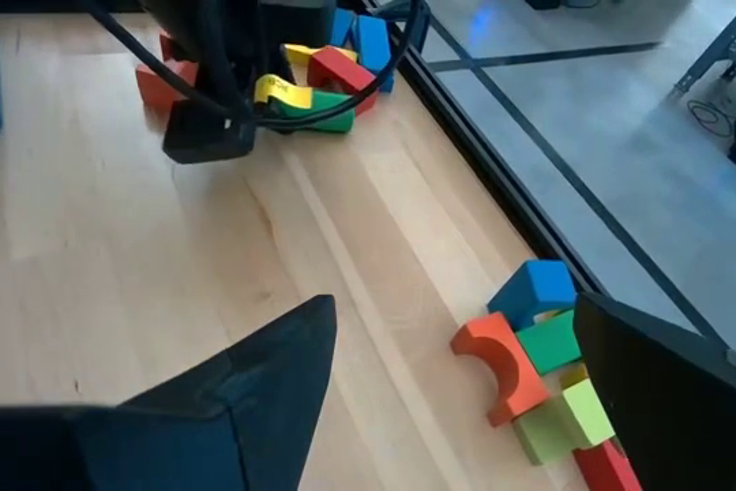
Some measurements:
Q: If the robot's leftward approach in the camera view was meant to end in line with the blue block at pixel column 533, row 289, which error did it make, overshot or stopped short?
A: overshot
Q: Pushing the orange arch at pixel column 499, row 362 rightward: does that bring it nearer the image centre?
A: no
